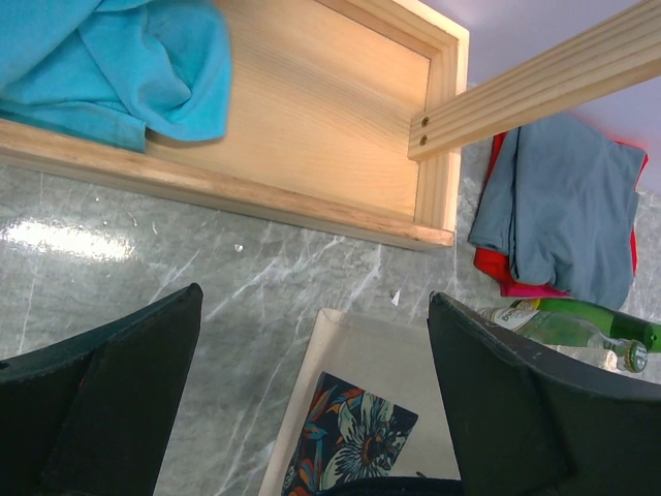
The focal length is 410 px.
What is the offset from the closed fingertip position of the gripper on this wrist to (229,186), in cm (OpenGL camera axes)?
(-6.7, 6.5, -14.8)

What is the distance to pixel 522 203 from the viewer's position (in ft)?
1.53

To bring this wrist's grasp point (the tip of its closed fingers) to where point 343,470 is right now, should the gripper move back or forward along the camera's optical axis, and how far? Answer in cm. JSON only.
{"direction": "forward", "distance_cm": 11.4}

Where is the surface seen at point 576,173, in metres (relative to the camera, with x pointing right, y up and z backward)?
(0.314, 0.098, -0.509)

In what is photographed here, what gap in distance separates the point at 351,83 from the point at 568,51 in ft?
0.64

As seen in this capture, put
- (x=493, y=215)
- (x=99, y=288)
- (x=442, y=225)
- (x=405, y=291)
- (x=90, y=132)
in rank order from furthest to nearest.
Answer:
(x=493, y=215)
(x=405, y=291)
(x=442, y=225)
(x=99, y=288)
(x=90, y=132)

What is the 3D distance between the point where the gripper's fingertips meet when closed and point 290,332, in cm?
23.1

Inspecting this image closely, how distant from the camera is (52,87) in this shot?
26.5cm

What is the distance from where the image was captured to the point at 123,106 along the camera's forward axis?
0.921 feet

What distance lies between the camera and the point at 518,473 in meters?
0.08

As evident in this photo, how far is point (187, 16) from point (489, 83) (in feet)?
0.83

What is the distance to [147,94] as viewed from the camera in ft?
0.92

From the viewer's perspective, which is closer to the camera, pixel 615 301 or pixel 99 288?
pixel 99 288

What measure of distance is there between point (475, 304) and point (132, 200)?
388 millimetres

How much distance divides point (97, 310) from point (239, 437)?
15.6 cm

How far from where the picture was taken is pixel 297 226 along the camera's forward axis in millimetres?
380

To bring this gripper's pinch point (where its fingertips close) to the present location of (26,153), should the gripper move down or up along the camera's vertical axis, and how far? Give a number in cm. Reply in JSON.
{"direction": "up", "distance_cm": 7.6}

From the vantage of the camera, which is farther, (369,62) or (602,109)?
(602,109)

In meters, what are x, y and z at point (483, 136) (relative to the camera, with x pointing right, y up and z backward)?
(0.140, 0.103, -0.363)

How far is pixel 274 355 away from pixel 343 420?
9.7 centimetres

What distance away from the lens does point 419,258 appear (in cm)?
45.0

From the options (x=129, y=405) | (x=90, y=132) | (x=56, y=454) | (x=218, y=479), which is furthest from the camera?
(x=218, y=479)

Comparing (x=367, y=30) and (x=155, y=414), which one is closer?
(x=155, y=414)

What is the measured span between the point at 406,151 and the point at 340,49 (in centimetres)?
12.4

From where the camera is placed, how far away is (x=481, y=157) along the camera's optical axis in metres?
0.51

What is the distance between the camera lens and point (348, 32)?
0.41 metres

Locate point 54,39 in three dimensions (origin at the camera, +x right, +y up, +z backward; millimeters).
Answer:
(-168, 129, -244)
